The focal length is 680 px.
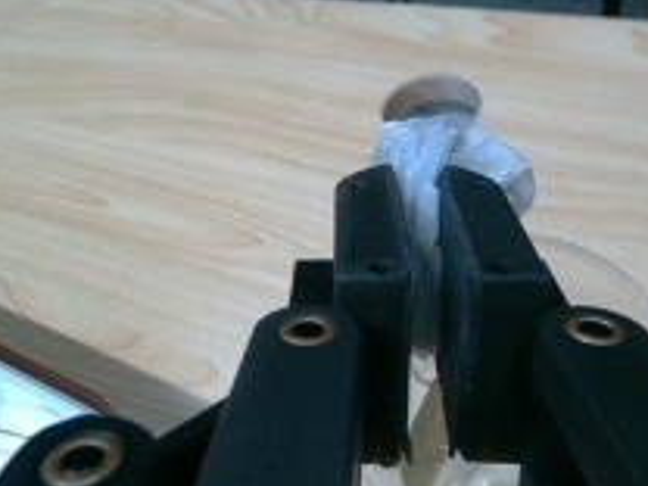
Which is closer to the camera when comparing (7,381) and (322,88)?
(7,381)

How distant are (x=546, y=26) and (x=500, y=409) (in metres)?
0.318

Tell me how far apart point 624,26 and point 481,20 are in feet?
0.247

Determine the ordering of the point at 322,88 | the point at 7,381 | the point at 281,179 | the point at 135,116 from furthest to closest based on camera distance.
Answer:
the point at 135,116 → the point at 322,88 → the point at 281,179 → the point at 7,381

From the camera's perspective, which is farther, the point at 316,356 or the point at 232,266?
the point at 232,266

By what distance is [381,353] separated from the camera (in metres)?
0.080

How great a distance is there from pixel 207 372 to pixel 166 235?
83mm

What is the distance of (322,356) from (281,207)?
0.818 feet

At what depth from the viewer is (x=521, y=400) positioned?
8.0 cm

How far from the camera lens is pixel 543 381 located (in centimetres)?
7.2

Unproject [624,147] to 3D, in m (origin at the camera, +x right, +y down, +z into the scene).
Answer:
(0.130, -0.041, 0.286)

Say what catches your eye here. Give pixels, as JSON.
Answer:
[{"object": "white tea bag", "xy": [447, 157]}, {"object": "clear glass cup", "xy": [605, 291]}]

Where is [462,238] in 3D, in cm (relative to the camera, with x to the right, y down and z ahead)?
(1.8, -0.1, 8.7)

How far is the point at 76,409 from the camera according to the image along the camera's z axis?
220 mm

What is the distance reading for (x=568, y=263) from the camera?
0.257 metres

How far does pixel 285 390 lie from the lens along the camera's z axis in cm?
6.5

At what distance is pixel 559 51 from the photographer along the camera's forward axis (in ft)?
1.097

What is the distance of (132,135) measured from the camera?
38.4 centimetres
